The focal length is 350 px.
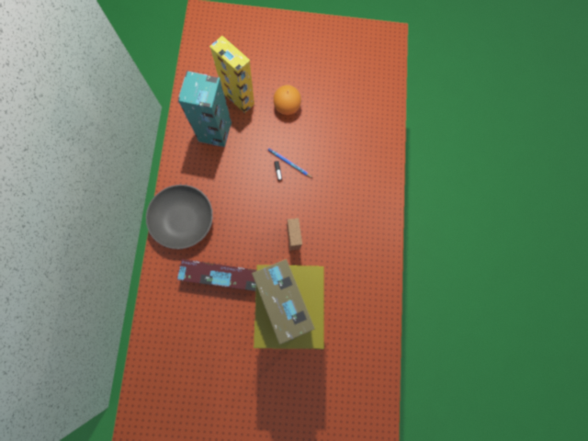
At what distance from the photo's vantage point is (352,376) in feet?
2.703

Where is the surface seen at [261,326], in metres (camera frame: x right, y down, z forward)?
(-0.059, 0.192, 0.641)

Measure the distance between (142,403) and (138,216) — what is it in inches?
35.43

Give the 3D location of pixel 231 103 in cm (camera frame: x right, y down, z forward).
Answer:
(-16.7, -31.5, 94.9)

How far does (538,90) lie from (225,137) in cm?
171.7

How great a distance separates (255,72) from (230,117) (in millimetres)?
151

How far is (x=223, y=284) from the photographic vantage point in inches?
32.07

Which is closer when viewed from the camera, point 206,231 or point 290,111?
point 206,231

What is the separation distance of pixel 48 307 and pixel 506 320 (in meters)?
1.710

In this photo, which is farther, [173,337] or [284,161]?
[284,161]

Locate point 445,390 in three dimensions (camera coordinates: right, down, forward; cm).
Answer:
(62.8, 70.8, 146.7)

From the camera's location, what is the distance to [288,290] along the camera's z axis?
583 mm

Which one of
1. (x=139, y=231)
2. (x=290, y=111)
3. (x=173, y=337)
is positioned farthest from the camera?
(x=139, y=231)

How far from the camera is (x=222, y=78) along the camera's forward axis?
86.8 cm

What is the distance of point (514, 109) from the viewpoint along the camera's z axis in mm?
1751

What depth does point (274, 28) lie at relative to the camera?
1.003m

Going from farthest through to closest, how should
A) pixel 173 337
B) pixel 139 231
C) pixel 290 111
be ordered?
pixel 139 231 > pixel 290 111 > pixel 173 337

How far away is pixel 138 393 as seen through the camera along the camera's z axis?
79.4cm

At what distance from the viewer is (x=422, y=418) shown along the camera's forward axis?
1.441 meters

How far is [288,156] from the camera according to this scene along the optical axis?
92.6 cm

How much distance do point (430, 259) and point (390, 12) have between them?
128.3 cm

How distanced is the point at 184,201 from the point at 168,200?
37 millimetres
